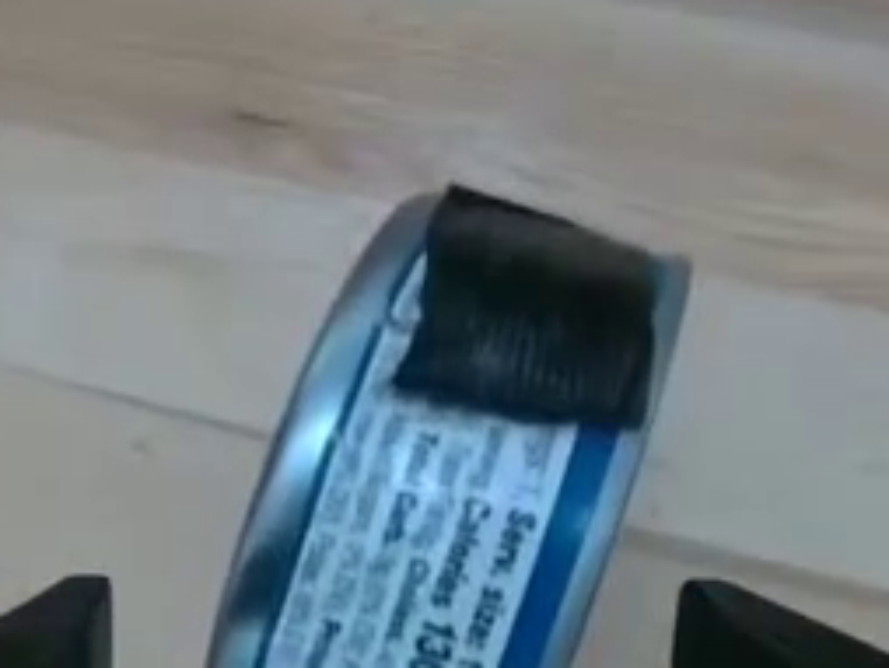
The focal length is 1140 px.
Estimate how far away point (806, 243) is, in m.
0.19
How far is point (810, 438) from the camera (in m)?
0.18
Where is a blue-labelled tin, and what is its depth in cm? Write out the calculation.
Pixel: (446, 550)
Edges: (265, 474), (592, 589)
Span in pixels = √((592 − 265)² + (589 − 474)²) = 347 px
True span ≈ 3.3 cm
Depth = focal length × true span / span in pixels = 1140 × 3.3 / 347 = 10.8 cm
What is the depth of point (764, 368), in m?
0.18
